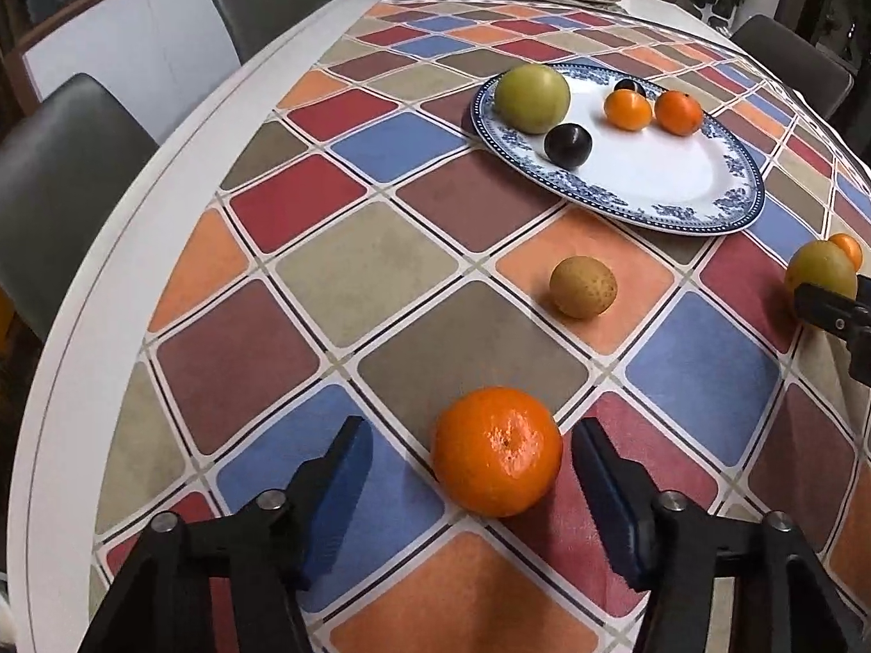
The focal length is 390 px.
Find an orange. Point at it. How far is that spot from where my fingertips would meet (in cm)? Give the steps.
Where the fingertips would meet: pixel (470, 426), depth ≈ 13.1 cm
Orange: pixel (497, 451), depth ≈ 10.5 cm
Ahead = object depth - fingertip depth = 10.5 - 13.1 = -2.6 cm
Right of the fingertips ≈ 0.7 cm
Down from the fingertips ≈ 0.0 cm
Total distance = √(ahead² + right² + down²) = √((-2.6)² + 0.7² + 0.0²) = 2.7 cm
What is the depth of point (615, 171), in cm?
22.0
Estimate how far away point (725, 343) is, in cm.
16.2
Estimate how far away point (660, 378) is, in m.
0.152
